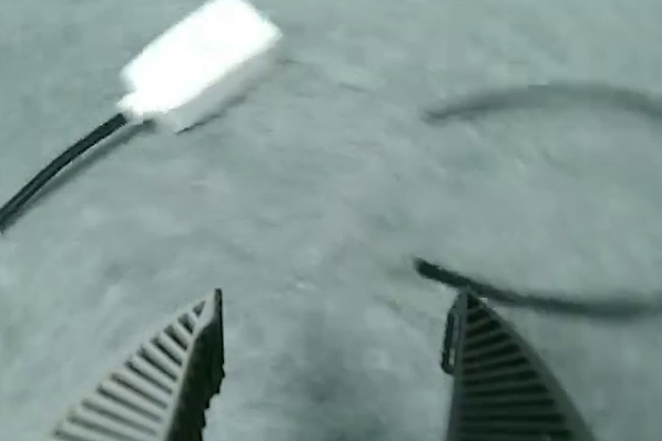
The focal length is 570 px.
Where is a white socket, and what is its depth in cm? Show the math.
Location: (204, 60)
Opposite edges: (169, 28), (225, 104)
Size in pixels = √((225 − 169)² + (104 − 28)²) = 94 px
Real size ≈ 3.4 cm
Depth = focal length × real size / size in pixels = 570 × 3.4 / 94 = 20.6 cm
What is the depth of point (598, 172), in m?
0.206
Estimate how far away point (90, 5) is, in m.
0.246
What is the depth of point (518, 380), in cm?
10.1
